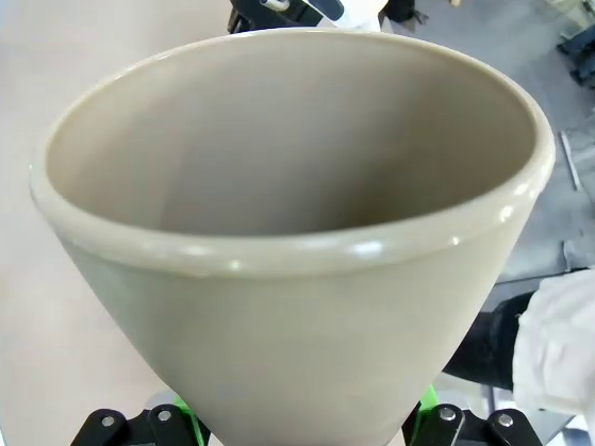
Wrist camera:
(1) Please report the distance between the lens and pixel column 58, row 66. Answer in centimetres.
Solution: Approx. 48.1 cm
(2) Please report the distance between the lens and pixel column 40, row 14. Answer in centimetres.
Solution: Approx. 49.2 cm
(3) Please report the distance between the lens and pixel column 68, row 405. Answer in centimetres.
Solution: Approx. 36.3 cm
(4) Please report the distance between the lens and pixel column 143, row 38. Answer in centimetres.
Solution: Approx. 55.0 cm
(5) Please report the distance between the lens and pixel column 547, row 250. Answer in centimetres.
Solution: Approx. 213.4 cm
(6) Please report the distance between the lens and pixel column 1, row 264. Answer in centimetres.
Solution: Approx. 38.0 cm
